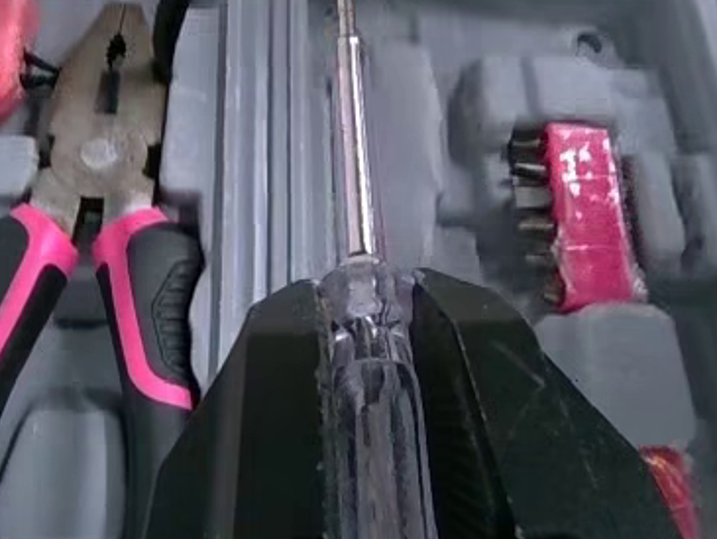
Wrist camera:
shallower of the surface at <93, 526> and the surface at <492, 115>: surface at <93, 526>
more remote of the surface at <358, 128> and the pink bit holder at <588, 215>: pink bit holder at <588, 215>
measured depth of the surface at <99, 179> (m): 0.163
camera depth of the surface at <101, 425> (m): 0.152
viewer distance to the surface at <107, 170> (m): 0.164
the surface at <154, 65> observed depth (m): 0.175
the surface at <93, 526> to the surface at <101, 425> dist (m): 0.019
